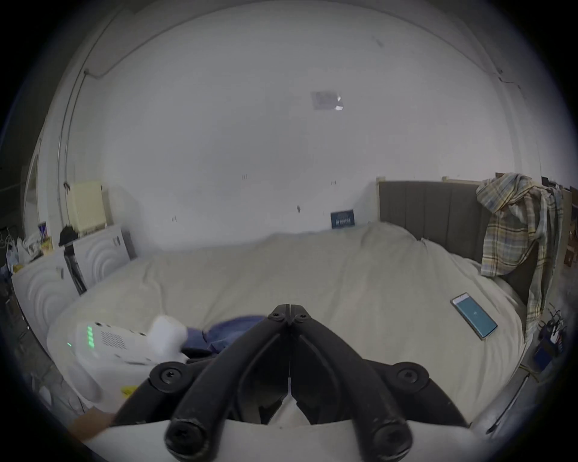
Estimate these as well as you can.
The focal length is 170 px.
For the log: distance between the spot at column 218, row 319 and the spot at column 365, row 163 (millimeters)? Number only.

1275

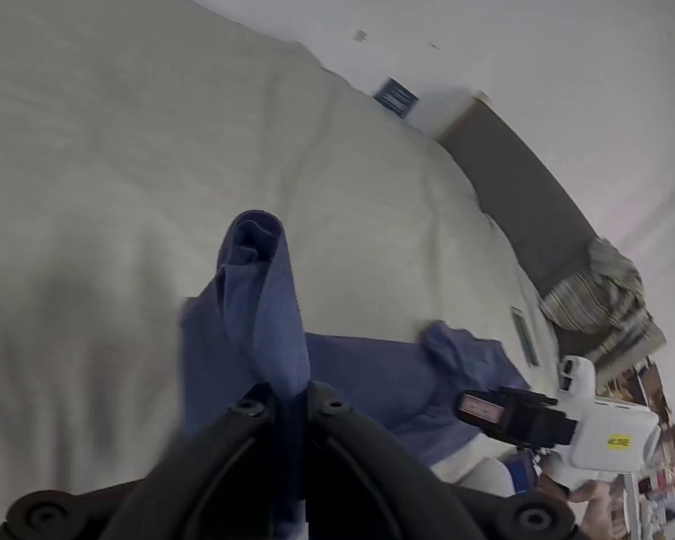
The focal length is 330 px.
For the log: distance between the spot at column 221, row 436 and the spot at column 489, row 133 (millimeters)? Number only.

1401

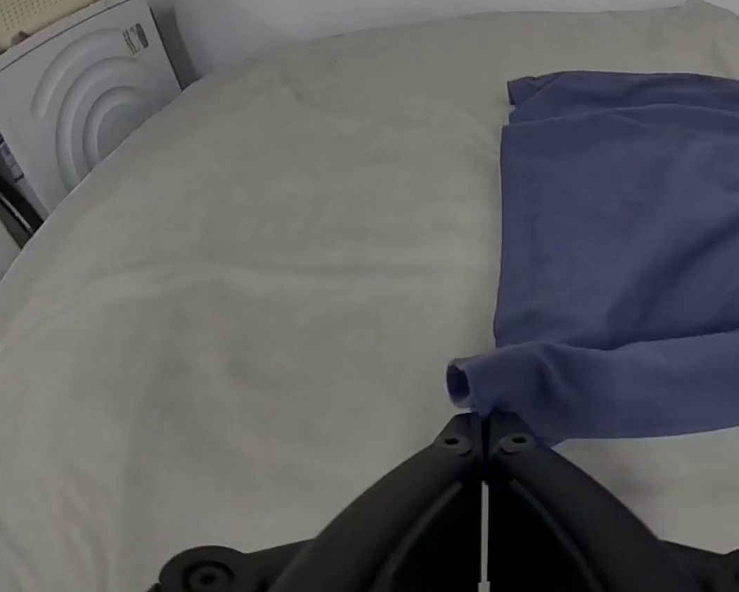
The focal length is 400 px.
For the log: distance between the spot at column 245, row 357 and the spot at column 698, row 349 (millimeters)? Number only.

239

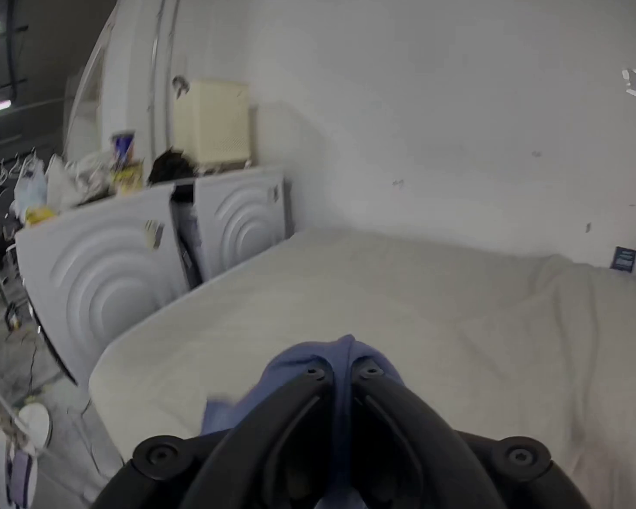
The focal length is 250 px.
For the log: distance between the spot at column 410, row 164 and the spot at column 425, row 285 (millimeters)? Number only.

620

